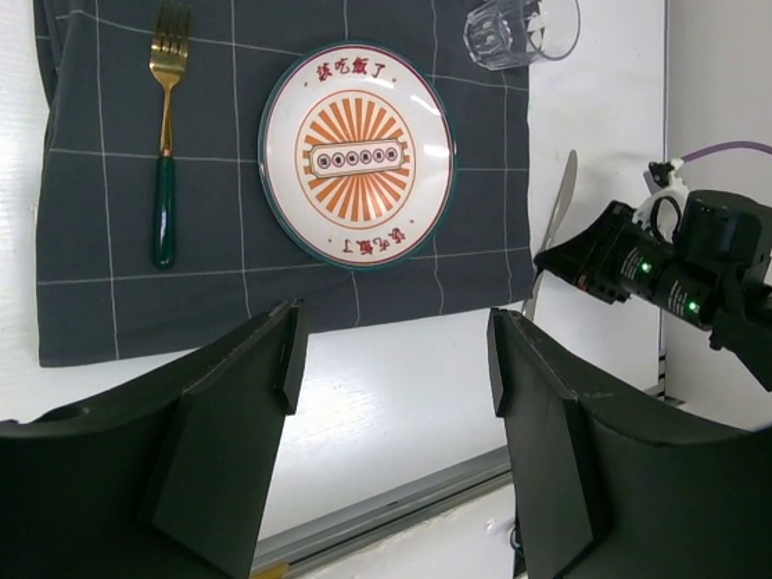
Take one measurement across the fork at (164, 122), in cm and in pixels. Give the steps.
True size ≈ 19.0 cm
Edges: (155, 265), (172, 3)
Size in pixels = √((172 - 155)² + (265 - 3)²) = 263 px
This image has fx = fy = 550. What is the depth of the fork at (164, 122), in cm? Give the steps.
Distance = focal length × true size / size in pixels = 550 × 19.0 / 263 = 39.7 cm
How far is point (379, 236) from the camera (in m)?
0.509
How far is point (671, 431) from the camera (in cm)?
6.6
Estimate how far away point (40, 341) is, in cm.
35.9
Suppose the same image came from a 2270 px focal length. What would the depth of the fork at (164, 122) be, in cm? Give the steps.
Distance = focal length × true size / size in pixels = 2270 × 19.0 / 263 = 164.0 cm
